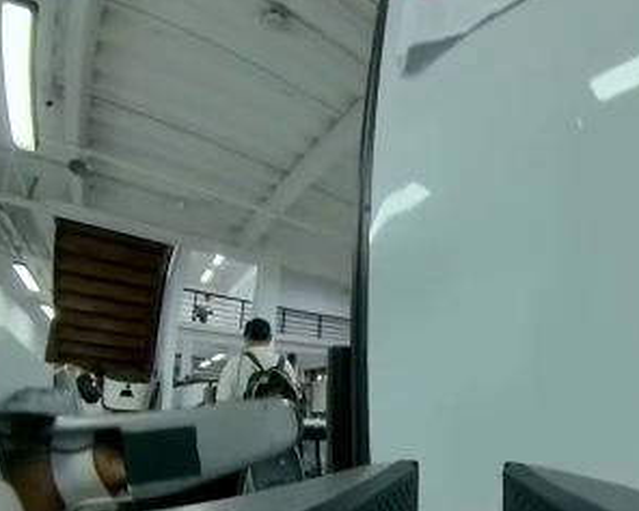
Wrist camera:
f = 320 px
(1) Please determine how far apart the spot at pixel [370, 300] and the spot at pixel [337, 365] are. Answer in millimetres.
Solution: 55
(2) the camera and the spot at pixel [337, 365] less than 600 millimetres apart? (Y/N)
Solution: Y.
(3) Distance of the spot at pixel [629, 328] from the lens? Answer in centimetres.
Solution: 8
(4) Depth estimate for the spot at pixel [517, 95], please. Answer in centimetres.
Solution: 16
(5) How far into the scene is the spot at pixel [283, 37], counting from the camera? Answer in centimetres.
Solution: 168
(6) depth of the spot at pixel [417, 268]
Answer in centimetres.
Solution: 20
